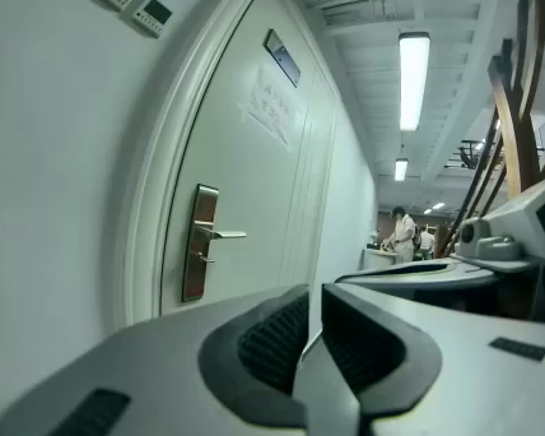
1. What distance separates the lock plate at pixel (x=201, y=244) from the camera? Answer in a sentence.
The lock plate at pixel (x=201, y=244) is at a depth of 21.6 inches.
2. Could you check which is nearer to the camera, pixel (x=423, y=61) or pixel (x=408, y=94)? Answer in a sentence.
Of pixel (x=408, y=94) and pixel (x=423, y=61), the one nearer the lens is pixel (x=423, y=61).
3. Is pixel (x=144, y=138) or is pixel (x=184, y=177) the farther one from the camera? Answer in a sentence.
Between pixel (x=144, y=138) and pixel (x=184, y=177), the one lying at greater depth is pixel (x=184, y=177).
4. What's the depth of pixel (x=479, y=191) in this frame? Answer in a sentence.
Pixel (x=479, y=191) sits 39.9 inches from the camera.
